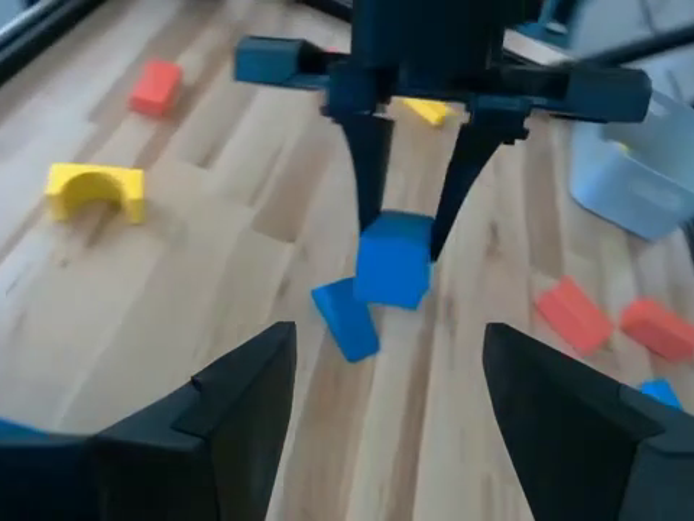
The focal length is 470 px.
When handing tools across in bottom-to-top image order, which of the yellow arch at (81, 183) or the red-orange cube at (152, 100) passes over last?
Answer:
the red-orange cube
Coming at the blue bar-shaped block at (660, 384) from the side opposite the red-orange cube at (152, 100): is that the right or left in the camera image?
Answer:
right
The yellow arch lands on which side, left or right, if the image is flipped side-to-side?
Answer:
right
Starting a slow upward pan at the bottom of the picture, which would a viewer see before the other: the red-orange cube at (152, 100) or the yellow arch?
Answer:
the yellow arch
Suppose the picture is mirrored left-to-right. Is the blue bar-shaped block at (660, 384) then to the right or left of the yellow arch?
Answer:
left
